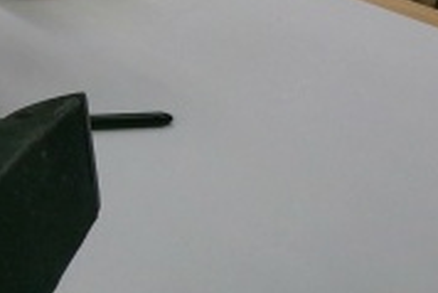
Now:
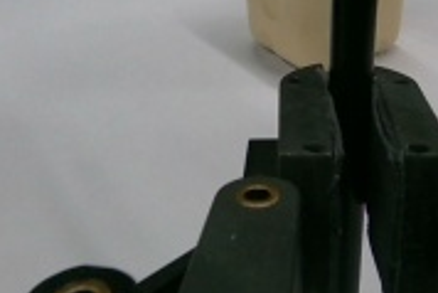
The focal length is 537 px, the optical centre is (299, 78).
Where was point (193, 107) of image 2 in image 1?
out of view
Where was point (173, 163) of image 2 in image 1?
out of view
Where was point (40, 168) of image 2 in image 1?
out of view
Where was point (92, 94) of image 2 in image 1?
out of view
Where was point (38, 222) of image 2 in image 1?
out of view
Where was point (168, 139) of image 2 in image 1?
out of view
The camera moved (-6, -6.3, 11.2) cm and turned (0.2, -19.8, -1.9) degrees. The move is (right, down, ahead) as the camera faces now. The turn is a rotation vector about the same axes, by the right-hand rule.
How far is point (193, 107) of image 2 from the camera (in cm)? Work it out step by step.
Same point in image 1: out of view, so can't triangulate
Depth by eye ~ 30.3 cm
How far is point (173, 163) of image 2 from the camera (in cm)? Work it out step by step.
Same point in image 1: out of view, so can't triangulate
Depth by eye ~ 26.1 cm
